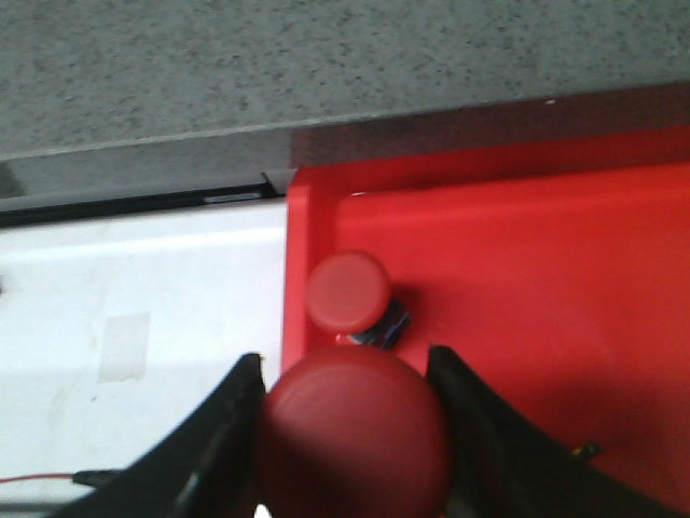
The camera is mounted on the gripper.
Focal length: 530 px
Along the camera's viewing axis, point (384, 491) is 8.7 cm out.
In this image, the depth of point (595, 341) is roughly 28.2 cm.
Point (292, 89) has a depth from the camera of 26.3 cm.
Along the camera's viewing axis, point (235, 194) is 36.1 cm out.
